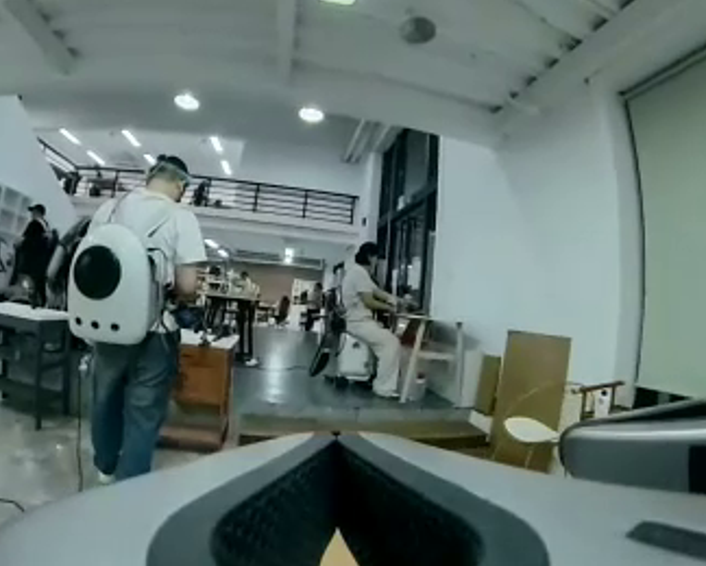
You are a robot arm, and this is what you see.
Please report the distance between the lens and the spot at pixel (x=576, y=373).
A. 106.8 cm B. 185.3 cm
B
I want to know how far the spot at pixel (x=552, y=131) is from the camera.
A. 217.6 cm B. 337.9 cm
A
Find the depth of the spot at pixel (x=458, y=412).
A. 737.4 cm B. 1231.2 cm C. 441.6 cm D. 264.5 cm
D
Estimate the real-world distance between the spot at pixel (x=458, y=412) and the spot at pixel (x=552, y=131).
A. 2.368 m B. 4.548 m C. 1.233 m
A
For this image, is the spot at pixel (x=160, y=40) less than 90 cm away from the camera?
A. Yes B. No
B
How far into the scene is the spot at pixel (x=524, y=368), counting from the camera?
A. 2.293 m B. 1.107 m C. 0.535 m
A
